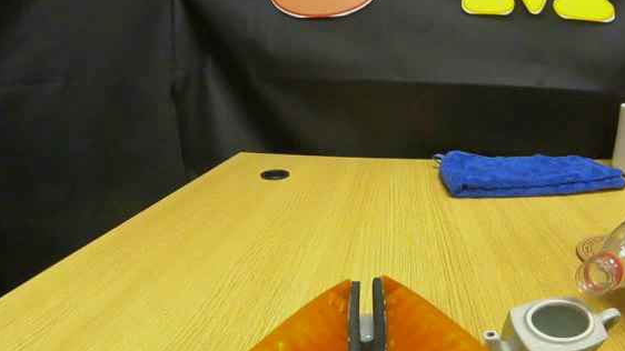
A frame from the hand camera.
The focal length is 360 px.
Query: So how far away from us is the worktop seen at (194, 263) in this picture? Measure in cm. Leave out the unit.
Result: 35.8
Query: So how far away from us is the round coaster seen at (589, 248) in this picture? Measure in cm. Leave out the unit.
Result: 30.7
Query: So how far away from us is the spot at (76, 68) in this picture? Measure in cm. Leave out the unit.
Result: 60.7
Query: So how far away from us is the spot at (360, 214) in this picture? Measure in cm. Leave out the unit.
Result: 47.6
Query: So how far away from us is the blue cloth seen at (527, 174) in this picture? Measure in cm. Leave out the unit.
Result: 50.1
Query: So how far away from us is the spot at (537, 301) in this picture? Measure in cm. Leave out the unit.
Result: 17.4
